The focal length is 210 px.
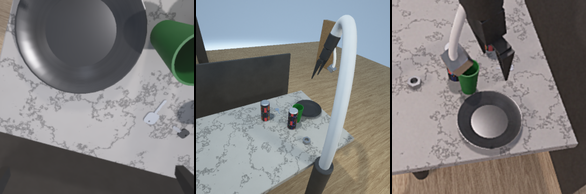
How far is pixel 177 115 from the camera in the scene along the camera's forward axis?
429 mm

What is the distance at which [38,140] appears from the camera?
426 millimetres

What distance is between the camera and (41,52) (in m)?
0.325

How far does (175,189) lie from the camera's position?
861mm

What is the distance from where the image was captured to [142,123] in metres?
0.431

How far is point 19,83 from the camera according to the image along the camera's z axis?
0.357m

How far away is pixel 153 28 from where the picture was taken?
334mm

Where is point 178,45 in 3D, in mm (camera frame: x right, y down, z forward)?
(89, -57, 242)

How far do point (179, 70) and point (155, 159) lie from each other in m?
0.266

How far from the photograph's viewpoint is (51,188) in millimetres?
615

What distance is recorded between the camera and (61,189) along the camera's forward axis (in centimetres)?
62.9

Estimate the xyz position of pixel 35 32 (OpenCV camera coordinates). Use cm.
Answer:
(-9.1, -9.5, 30.8)

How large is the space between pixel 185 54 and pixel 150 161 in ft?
0.881

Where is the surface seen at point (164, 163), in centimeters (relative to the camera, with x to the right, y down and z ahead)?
(15.3, 15.0, 49.7)
